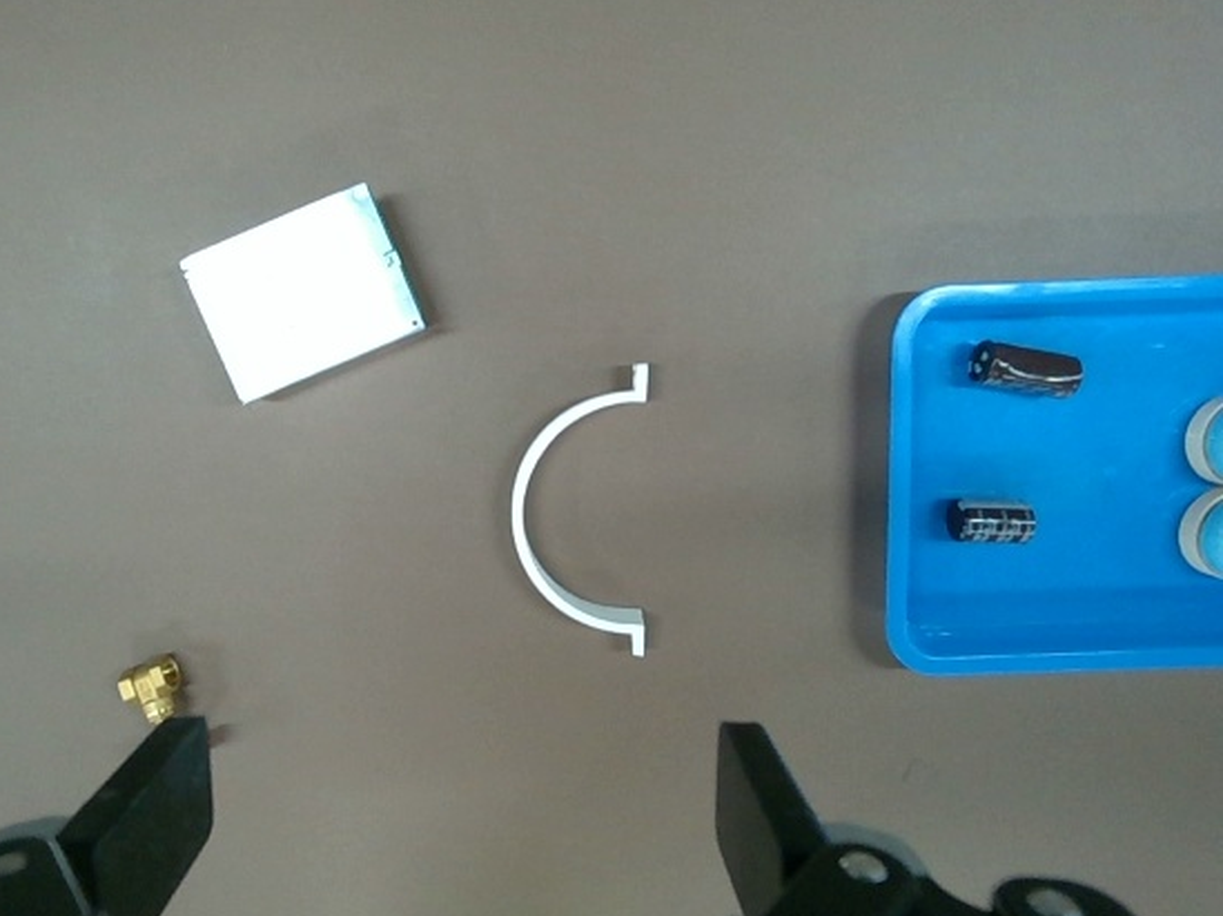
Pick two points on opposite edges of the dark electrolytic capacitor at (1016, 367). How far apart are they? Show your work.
Real size ≈ 7.3 cm
Edge pixels: (972, 359), (1082, 379)
Apparent size = √((1082 − 972)² + (379 − 359)²) = 112 px
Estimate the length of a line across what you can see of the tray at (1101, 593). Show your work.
Real size ≈ 26.5 cm
Edge pixels: (1054, 281), (1054, 669)
Apparent size = 669 − 281 = 388 px
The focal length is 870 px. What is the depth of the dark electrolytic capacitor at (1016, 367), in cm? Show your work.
Depth = focal length × real size ÷ apparent size = 870 × 7.3 ÷ 112 = 56.7 cm
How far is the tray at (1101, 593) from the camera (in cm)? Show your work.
Depth = focal length × real size ÷ apparent size = 870 × 26.5 ÷ 388 = 59.4 cm
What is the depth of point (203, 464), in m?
0.601
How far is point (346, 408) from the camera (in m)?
0.595
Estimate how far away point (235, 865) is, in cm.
64.0
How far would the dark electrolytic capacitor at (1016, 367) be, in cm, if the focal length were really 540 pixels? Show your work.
Depth = focal length × real size ÷ apparent size = 540 × 7.3 ÷ 112 = 35.2 cm
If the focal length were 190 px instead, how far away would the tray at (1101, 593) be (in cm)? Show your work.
Depth = focal length × real size ÷ apparent size = 190 × 26.5 ÷ 388 = 13.0 cm
